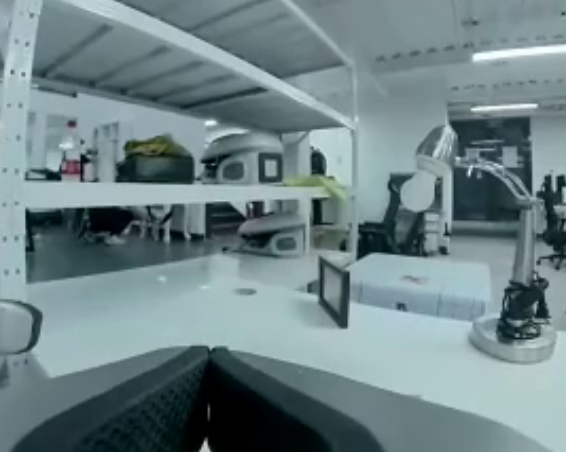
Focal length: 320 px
* **pixel (x=497, y=26) z-depth:** 304.0 centimeters
* **measured depth of pixel (x=344, y=357):** 50.7 centimeters
* **pixel (x=395, y=51) depth value:** 394.6 centimeters
* **pixel (x=355, y=124)-pixel (x=238, y=64) closer to camera:** Pixel (x=238, y=64)
* **pixel (x=446, y=293) or pixel (x=3, y=162) farther away:** Pixel (x=446, y=293)
